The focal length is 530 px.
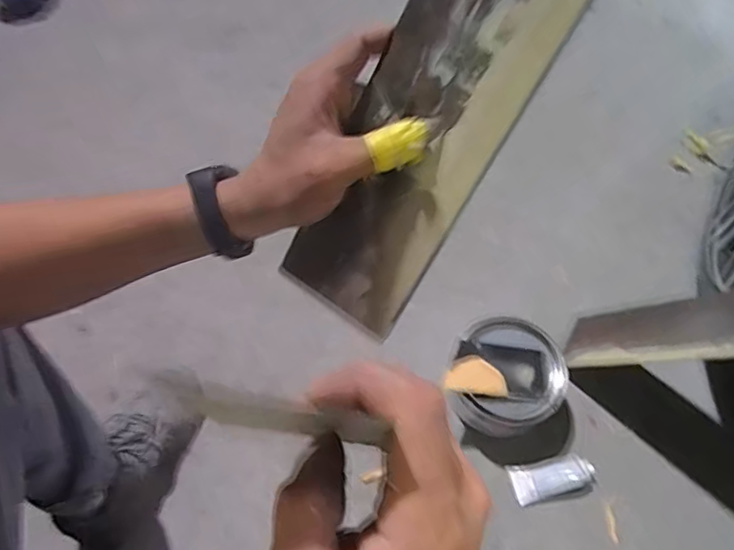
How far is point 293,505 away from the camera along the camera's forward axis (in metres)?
0.171

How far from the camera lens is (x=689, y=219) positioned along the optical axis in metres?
0.942

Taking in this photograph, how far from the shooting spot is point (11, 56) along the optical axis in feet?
3.796

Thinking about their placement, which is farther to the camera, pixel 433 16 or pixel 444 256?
pixel 444 256

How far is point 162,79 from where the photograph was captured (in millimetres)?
1223

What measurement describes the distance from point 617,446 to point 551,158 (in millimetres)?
455

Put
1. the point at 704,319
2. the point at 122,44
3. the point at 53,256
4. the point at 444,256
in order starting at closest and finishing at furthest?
the point at 53,256
the point at 704,319
the point at 444,256
the point at 122,44

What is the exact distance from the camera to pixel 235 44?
1211 millimetres

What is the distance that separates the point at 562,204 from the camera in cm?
89.5

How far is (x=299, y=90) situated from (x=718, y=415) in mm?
778

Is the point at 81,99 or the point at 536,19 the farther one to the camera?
the point at 81,99

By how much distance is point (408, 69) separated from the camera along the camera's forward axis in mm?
306

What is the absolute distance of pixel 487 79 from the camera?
11.60 inches

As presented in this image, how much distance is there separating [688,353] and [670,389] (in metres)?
0.201

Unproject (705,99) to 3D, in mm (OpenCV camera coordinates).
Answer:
(680, -353, 1085)

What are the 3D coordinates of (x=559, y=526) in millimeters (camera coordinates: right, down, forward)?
(264, 345, 734)

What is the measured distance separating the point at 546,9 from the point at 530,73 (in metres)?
0.031

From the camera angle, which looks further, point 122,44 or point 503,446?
point 122,44

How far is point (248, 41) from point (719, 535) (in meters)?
1.264

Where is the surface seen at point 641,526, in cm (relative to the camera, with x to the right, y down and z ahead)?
(36.3, 33.4, 71.3)

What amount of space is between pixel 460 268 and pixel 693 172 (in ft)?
1.580

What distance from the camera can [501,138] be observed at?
298mm

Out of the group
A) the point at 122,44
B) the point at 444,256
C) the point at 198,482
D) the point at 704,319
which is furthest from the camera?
the point at 122,44
